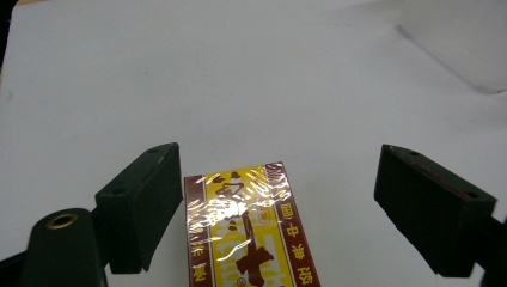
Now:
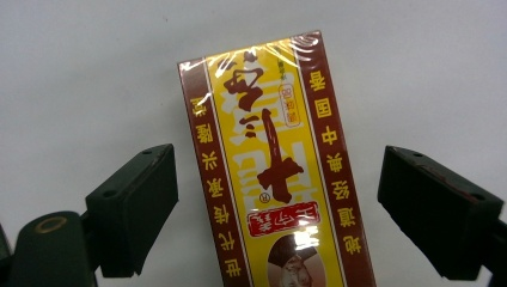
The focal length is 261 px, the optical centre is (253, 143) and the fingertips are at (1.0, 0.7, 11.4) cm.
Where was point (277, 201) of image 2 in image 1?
[252, 285]
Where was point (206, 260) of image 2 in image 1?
out of view
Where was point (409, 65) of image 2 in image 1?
[349, 190]
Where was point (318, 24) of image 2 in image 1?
[280, 159]
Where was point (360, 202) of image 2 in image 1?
out of view
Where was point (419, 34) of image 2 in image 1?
[352, 170]
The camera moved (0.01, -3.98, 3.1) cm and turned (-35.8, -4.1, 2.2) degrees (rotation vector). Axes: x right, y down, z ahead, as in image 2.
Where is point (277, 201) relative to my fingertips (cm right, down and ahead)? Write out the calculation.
In image 1: (252, 285)
Lens distortion: small
With the camera's turn undone = (252, 285) rotated by (35.8, 4.1, -2.2) degrees = (272, 109)
Parallax in y = 109 − 201 = -92 px
Pixels from centre = 109 − 143 = -34 px
Depth = (focal length × move down − pixels from centre × move ahead) ÷ parallax = (261 × (-3.98) − (-34) × 3.1) ÷ (-92) = (-1038.78 − (-105.4)) ÷ (-92) = -933.38 ÷ (-92) = 10.1 cm
Right of the camera = (x − centre x) × depth ÷ focal length = (277 − 253) × 10.1 ÷ 261 = 0.9 cm
Down from the camera = (y − centre y) × depth ÷ focal length = (201 − 143) × 10.1 ÷ 261 = 2.2 cm
Offset = (right, down, depth) − fingertips = (0.9, 2.2, 10.1) − (1.0, 0.7, 11.4) = (-0.1, 1.5, -1.3) cm
Would the fingertips close on that exact spot? maybe
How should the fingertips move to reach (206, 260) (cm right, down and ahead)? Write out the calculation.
In image 1: out of view, so can't triangulate
Estimated depth ≈ 13.2 cm
Right of the camera = (x − centre x) × depth ÷ focal length = (206 − 253) × 13.2 ÷ 261 = -2.4 cm
Down from the camera = (y − centre y) × depth ÷ focal length = (260 − 143) × 13.2 ÷ 261 = 5.9 cm
Offset = (right, down, depth) − fingertips = (-2.4, 5.9, 13.2) − (1.0, 0.7, 11.4) = (-3.4, 5.2, 1.8) cm
Would the fingertips close on that exact spot? no
